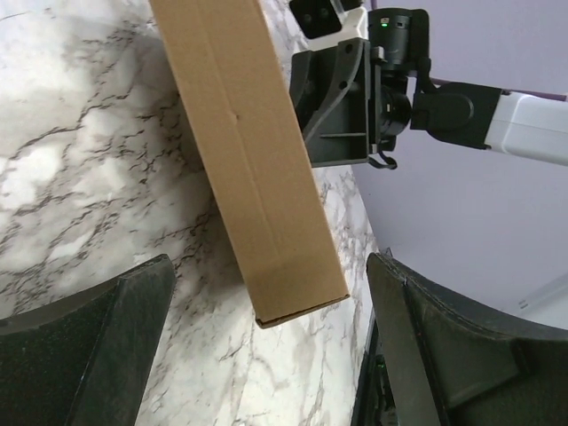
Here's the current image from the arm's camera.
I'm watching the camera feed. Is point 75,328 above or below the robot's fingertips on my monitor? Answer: below
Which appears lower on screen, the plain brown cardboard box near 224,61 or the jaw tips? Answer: the jaw tips
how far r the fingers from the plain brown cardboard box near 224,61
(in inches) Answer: roughly 3.9 inches
